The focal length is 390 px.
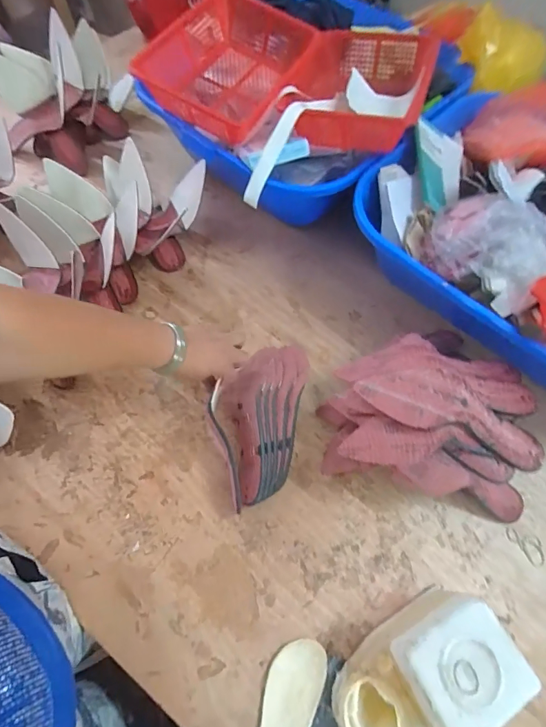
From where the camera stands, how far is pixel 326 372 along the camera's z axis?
0.687 meters

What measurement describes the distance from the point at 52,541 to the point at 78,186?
0.599 metres

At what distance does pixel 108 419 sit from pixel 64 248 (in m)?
0.304

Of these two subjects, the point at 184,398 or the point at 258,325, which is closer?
the point at 184,398

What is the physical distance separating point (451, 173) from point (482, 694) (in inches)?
31.21

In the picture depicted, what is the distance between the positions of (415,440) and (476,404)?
9.3 cm

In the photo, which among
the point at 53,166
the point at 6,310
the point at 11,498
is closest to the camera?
the point at 6,310

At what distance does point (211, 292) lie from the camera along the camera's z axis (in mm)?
766

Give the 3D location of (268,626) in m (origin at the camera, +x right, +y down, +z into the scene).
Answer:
(-0.006, 0.351, 0.511)

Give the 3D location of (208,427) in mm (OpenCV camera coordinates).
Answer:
(-104, 105, 637)

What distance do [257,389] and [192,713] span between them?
0.411 metres

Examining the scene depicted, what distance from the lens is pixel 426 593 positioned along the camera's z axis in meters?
0.526

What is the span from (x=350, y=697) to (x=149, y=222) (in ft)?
2.707

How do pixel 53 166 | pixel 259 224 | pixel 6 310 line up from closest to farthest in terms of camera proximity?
1. pixel 6 310
2. pixel 53 166
3. pixel 259 224

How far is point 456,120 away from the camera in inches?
30.97

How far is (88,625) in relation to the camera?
510mm

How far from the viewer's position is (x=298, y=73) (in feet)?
2.554

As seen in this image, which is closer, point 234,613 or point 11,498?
point 234,613

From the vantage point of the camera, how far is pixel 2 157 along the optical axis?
31.76 inches

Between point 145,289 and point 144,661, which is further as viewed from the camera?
point 145,289

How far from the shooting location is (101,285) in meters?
0.687

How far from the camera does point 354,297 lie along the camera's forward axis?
2.487ft

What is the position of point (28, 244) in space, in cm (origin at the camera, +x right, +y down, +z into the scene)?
(-37.6, -18.3, 62.6)
